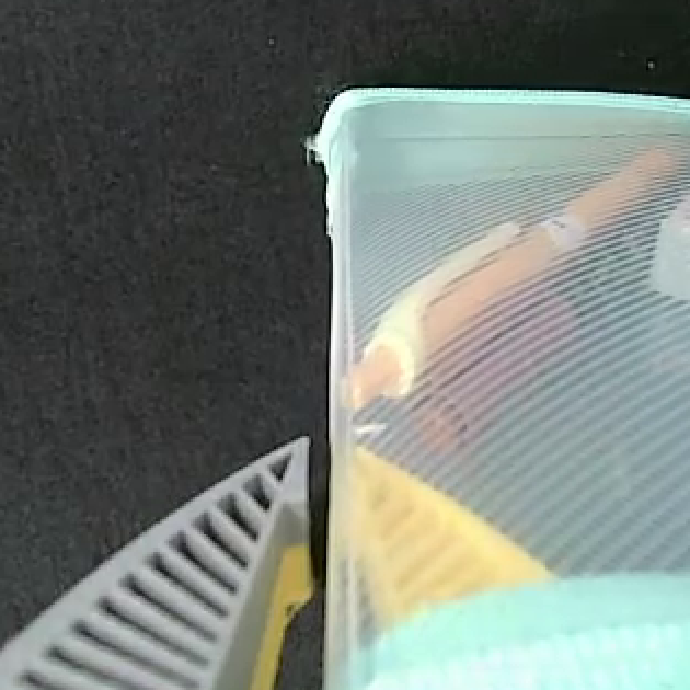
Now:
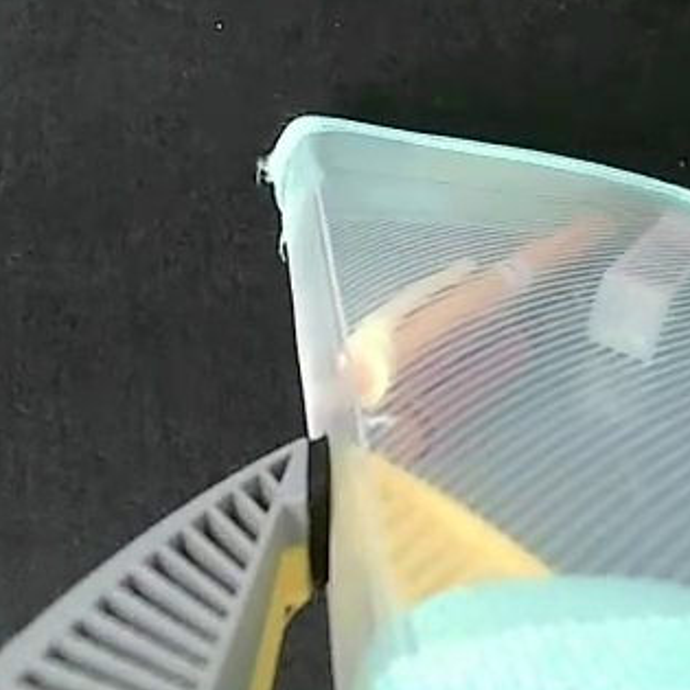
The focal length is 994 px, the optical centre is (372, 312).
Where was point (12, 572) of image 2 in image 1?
out of view
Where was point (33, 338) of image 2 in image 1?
out of view
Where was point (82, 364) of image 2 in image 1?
[17, 322]
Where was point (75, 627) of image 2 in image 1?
on the gripper
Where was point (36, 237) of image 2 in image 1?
out of view
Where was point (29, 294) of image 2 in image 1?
out of view
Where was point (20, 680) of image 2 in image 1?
on the gripper
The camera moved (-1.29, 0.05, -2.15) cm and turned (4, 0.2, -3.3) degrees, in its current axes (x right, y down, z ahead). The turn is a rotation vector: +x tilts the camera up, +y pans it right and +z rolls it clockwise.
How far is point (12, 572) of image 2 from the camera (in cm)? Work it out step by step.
Same point in image 1: out of view, so can't triangulate
Depth ≈ 29.4 cm
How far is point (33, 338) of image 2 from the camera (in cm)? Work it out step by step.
Same point in image 1: out of view, so can't triangulate
Depth ≈ 29.2 cm
